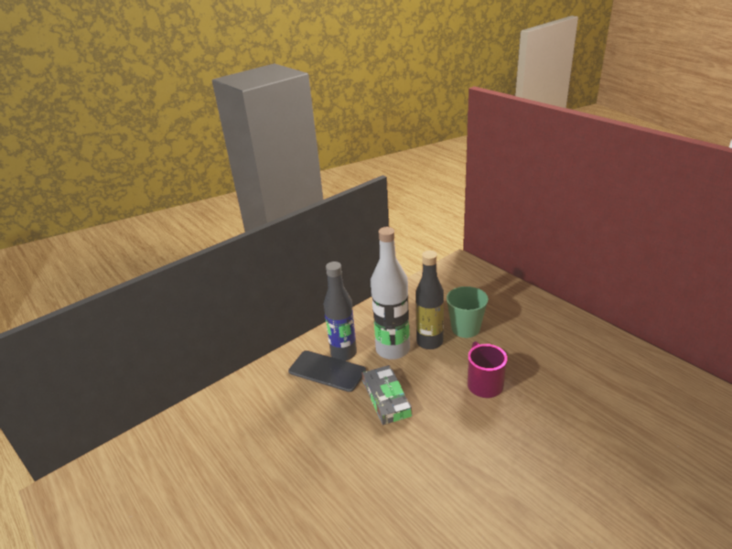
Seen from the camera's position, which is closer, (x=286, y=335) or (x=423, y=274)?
(x=423, y=274)

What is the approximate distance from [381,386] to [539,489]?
0.345m

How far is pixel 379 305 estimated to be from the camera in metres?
1.156

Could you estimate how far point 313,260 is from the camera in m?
1.676

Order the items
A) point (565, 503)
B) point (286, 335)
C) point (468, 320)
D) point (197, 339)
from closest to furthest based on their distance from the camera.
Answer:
1. point (565, 503)
2. point (468, 320)
3. point (197, 339)
4. point (286, 335)

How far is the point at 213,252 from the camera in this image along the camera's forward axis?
56.87 inches

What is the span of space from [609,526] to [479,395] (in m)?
0.323

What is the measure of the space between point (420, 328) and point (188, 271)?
24.05 inches

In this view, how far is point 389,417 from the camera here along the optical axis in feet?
3.525

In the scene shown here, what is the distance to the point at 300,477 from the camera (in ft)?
3.273

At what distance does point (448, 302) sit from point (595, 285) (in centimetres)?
35.4

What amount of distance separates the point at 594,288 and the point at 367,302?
1.758 feet

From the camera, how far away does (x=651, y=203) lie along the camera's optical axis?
3.647ft

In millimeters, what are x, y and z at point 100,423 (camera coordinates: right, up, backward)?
(-676, -378, -1434)

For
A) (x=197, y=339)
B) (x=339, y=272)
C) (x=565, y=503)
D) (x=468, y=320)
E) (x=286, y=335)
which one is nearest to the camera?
(x=565, y=503)

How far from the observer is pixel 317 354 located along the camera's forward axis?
124.7cm

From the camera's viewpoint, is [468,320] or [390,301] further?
[468,320]

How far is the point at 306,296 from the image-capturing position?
1.721 metres

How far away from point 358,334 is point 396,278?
0.238 metres

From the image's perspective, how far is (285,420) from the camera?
1.107 metres

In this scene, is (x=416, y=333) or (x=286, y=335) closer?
(x=416, y=333)

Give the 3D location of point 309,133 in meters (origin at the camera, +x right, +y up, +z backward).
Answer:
(-0.232, 0.583, -2.324)

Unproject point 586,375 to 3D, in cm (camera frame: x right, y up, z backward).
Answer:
(45.0, -20.7, -115.3)
